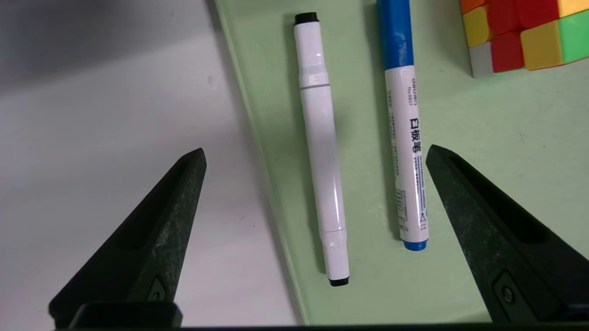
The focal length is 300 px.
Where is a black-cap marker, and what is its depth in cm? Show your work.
Location: (322, 184)
Edges: (308, 150), (337, 147)
Apparent size = sqrt((337 - 308)**2 + (150 - 147)**2) = 29 px
Actual size ~ 1.6 cm
Depth = focal length * actual size / apparent size = 300 * 1.6 / 29 = 16.6 cm
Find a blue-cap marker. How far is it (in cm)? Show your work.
Location: (407, 151)
Edges: (389, 126), (419, 123)
Apparent size = sqrt((419 - 389)**2 + (126 - 123)**2) = 30 px
Actual size ~ 1.6 cm
Depth = focal length * actual size / apparent size = 300 * 1.6 / 30 = 16.0 cm
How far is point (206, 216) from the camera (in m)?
0.18
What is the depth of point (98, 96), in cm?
16.3
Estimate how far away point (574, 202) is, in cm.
19.4
